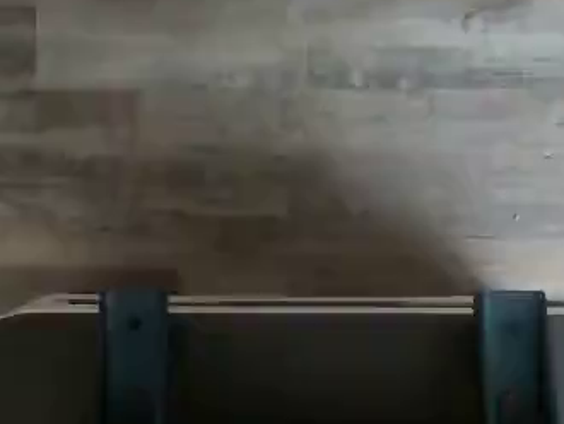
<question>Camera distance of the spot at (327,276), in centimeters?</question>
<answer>Around 100.3 cm.</answer>
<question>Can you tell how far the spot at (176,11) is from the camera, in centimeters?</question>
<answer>Around 99.3 cm.</answer>
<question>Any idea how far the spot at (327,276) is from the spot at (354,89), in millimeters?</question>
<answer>Around 182 mm.</answer>
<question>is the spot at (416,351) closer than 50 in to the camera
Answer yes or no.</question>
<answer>Yes.</answer>
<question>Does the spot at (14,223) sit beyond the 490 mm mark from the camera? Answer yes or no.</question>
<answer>Yes.</answer>
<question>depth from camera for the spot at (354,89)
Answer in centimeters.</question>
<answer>Around 99.3 cm.</answer>
